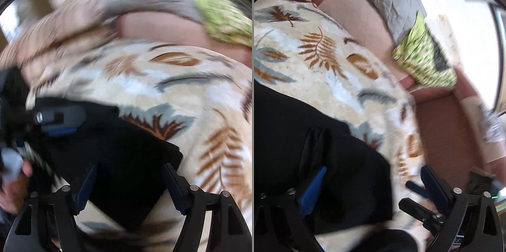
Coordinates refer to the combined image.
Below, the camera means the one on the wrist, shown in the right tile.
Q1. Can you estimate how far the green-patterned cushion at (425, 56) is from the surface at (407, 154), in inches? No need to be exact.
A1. 18 in

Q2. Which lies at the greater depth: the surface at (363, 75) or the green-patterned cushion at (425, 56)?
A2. the green-patterned cushion at (425, 56)

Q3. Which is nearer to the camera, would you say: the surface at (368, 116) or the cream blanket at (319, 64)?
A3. the cream blanket at (319, 64)

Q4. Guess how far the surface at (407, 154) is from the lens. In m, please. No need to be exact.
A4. 0.40 m

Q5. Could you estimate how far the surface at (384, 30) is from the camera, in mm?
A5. 423 mm

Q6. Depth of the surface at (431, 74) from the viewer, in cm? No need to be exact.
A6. 58 cm

